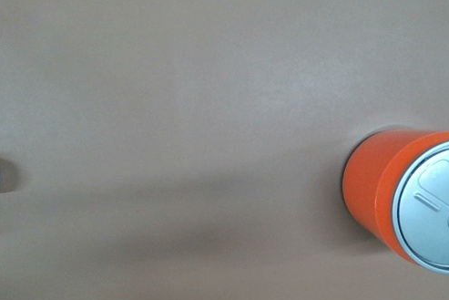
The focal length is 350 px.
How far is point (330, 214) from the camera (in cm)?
62.0
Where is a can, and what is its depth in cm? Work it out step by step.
Location: (443, 197)
Opposite edges: (434, 270), (440, 132)
Size in the image = √((440 − 434)² + (270 − 132)²) = 138 px
Real size ≈ 16.8 cm
Depth = focal length × real size ÷ size in the image = 350 × 16.8 ÷ 138 = 42.6 cm
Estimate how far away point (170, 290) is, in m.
0.652
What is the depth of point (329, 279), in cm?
64.3
